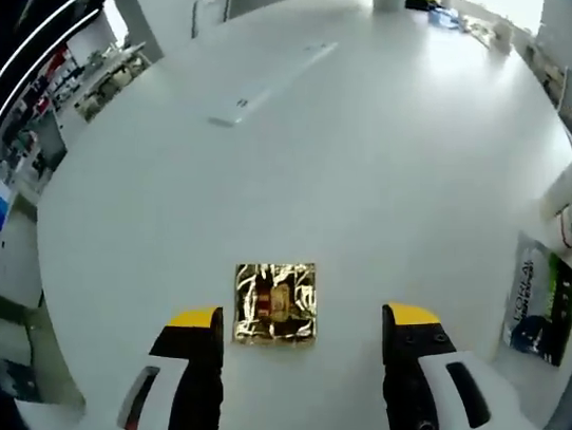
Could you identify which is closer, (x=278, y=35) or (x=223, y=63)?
(x=223, y=63)

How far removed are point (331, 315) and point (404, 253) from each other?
0.073 meters

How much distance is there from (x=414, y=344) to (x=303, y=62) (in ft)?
1.269

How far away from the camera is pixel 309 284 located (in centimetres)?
15.8

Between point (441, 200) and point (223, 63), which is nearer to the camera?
point (441, 200)

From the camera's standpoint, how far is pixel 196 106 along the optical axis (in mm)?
298

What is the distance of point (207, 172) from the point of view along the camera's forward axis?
0.226 metres

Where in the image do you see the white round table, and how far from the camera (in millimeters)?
[357,153], 203 millimeters

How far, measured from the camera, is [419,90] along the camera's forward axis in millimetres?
238

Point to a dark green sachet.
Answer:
[547,301]

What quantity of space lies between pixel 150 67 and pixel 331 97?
67.5cm

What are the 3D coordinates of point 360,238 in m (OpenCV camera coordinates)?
(0.058, 0.018, 0.167)

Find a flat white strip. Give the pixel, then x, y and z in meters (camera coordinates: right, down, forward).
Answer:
(272,82), at (-0.021, -0.194, 0.288)

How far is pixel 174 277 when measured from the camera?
17.8cm

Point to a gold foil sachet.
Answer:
[274,302]

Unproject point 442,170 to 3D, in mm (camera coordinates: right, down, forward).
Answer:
(154, -44, 178)

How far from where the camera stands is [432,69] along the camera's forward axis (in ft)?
0.870

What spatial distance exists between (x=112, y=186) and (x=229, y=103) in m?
0.215

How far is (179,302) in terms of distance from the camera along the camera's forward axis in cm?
16.7

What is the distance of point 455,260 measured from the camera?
141 mm

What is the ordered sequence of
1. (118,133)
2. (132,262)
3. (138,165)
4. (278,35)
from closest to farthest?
(132,262) < (138,165) < (118,133) < (278,35)
